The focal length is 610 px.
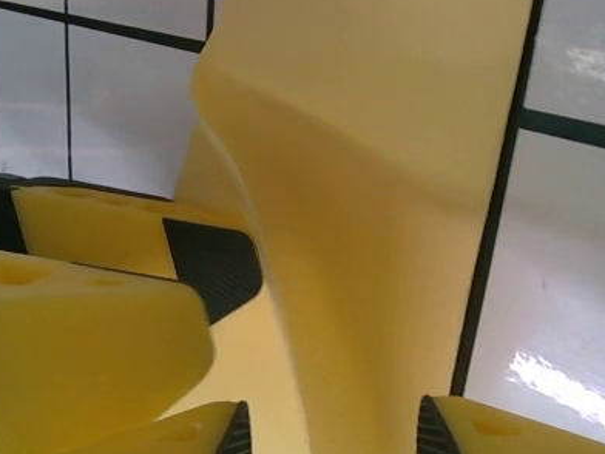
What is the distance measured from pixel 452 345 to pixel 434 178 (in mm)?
37

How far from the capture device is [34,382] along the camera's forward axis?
0.08 m

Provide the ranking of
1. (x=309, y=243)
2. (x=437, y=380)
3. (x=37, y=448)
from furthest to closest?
1. (x=309, y=243)
2. (x=437, y=380)
3. (x=37, y=448)

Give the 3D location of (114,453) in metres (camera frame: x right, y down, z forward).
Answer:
(-0.022, 0.027, 0.075)

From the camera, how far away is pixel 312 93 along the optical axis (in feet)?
0.50

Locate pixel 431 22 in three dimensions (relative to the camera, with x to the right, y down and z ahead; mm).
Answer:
(27, -42, 124)

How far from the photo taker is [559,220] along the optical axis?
4.40 inches

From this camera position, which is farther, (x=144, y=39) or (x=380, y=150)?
(x=144, y=39)

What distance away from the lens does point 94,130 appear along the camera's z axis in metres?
0.24

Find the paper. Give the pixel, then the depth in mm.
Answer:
(385, 60), 134 mm

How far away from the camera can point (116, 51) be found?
22.1cm

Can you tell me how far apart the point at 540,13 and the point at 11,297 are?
98mm

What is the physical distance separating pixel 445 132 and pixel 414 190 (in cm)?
1.6

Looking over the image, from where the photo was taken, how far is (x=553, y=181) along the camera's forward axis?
0.365ft

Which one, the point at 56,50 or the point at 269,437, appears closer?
the point at 269,437

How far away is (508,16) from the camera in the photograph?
11.1 centimetres

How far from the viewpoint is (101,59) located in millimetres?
231

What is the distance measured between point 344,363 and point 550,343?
0.192 feet
